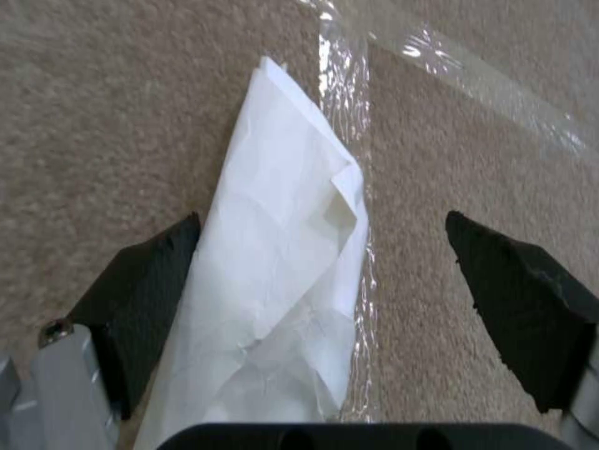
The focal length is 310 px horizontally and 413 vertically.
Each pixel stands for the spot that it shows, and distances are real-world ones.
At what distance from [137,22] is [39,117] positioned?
0.198ft

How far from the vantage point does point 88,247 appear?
131mm

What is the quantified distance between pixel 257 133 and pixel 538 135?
340mm

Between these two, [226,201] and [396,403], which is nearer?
[226,201]

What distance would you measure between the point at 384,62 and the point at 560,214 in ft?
0.776

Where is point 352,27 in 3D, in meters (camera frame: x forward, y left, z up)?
(0.236, -0.041, 0.115)

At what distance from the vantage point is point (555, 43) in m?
0.401

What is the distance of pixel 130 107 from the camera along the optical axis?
15.1 centimetres

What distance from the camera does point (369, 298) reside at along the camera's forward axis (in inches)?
7.48

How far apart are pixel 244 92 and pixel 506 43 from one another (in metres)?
0.326

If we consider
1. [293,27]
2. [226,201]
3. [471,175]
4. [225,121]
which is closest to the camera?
[226,201]

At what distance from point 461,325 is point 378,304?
0.247 feet

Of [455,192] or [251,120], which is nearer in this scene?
[251,120]

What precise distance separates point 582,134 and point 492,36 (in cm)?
16.5

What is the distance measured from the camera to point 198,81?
17.0cm

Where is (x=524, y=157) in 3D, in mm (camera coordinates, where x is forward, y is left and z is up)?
(310, -230, 52)

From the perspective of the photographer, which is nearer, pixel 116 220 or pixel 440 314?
pixel 116 220

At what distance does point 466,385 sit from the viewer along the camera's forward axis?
0.211 m

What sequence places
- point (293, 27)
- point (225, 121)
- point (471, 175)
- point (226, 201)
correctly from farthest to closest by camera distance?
point (471, 175) → point (293, 27) → point (225, 121) → point (226, 201)

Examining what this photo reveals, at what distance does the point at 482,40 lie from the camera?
322 mm

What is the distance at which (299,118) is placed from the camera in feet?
0.511

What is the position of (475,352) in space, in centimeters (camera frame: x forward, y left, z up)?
(22.1, -12.9, -6.9)

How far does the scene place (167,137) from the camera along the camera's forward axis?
156 millimetres
